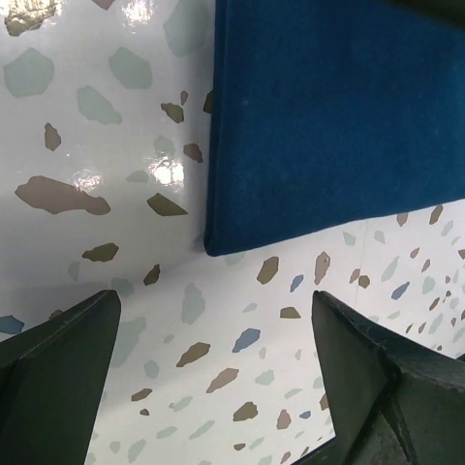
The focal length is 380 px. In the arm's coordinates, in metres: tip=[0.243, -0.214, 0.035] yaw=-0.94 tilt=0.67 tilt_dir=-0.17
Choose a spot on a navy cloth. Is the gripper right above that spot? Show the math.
Navy cloth: pixel (360, 108)
Spot straight below the gripper: (185, 269)
Error right in the image: about 0.093 m
Error up in the image: about 0.067 m
Image right, in the arm's axes = (cos(yaw), sin(yaw)) = (cos(-0.94), sin(-0.94)) = (0.590, -0.808)
Image up, in the arm's axes = (-sin(yaw), cos(yaw)) = (0.808, 0.590)
Move = error right * image right + error up * image up = 0.093 * (0.590, -0.808) + 0.067 * (0.808, 0.590) = (0.109, -0.036) m
Target = tip + move = (0.243, -0.214) + (0.109, -0.036) = (0.352, -0.250) m
Length of the move = sqrt(0.109^2 + (-0.036)^2) = 0.115 m
Lined up (within 0.02 m)? 0.115 >= 0.02, so no
